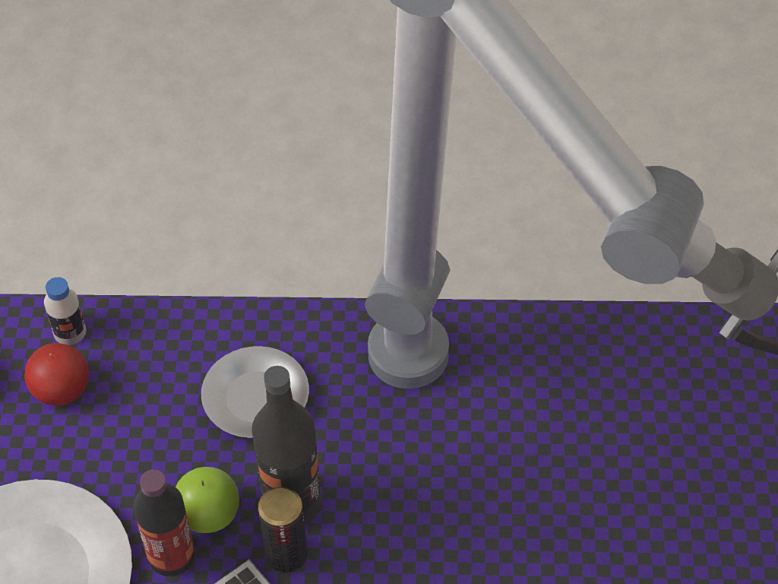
Question: I'd like the distance from the camera to the plate near (245,387). (Unit: feet)
Answer: It's roughly 7.8ft from the lens.

Question: Let me know the depth of the spot at pixel (51,550). (Unit: feet)
Answer: Its depth is about 7.3ft.

Question: How far from the camera would you say the bottle near (286,444) is in feet?
Answer: Close to 6.9ft.

Question: 4.7ft — is the can near (283,529) closer than that to the camera? Answer yes or no.
Answer: No

Question: From this vantage point, how far off is the spot at pixel (66,563) in feet?
Answer: It's 7.3ft away.

